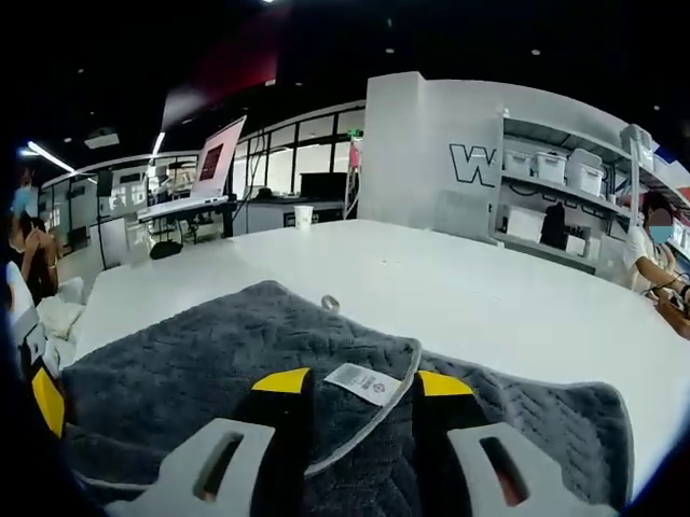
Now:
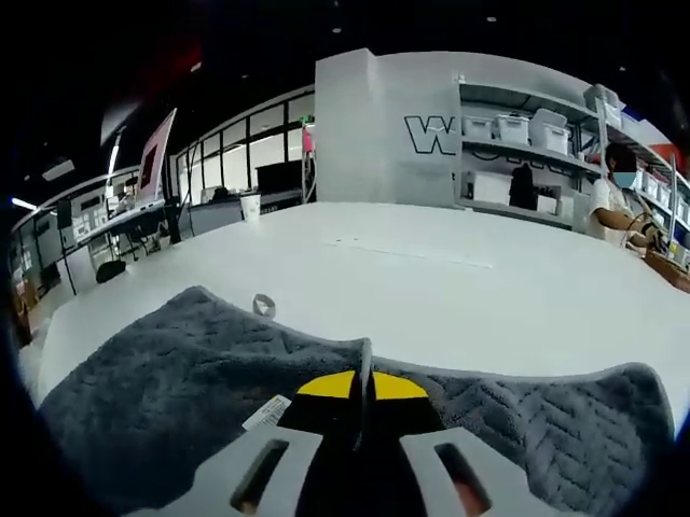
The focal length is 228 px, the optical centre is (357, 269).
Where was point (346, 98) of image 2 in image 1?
[395, 119]
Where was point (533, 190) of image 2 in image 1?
[564, 229]
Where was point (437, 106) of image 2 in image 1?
[480, 136]
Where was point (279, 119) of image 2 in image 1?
[328, 129]
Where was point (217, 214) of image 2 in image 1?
[260, 214]
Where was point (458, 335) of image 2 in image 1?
[470, 343]
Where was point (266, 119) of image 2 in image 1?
[316, 127]
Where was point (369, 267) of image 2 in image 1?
[409, 287]
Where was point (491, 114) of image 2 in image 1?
[531, 150]
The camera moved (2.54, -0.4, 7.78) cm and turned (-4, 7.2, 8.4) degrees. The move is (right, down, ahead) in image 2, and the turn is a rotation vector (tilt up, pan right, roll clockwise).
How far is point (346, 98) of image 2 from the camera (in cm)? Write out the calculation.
In image 1: (395, 119)
Lens distortion: too large to triangulate
Depth by eye ≈ 206.2 cm
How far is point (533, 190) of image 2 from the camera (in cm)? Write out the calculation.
In image 1: (564, 229)
Lens distortion: too large to triangulate
Depth by eye ≈ 160.1 cm
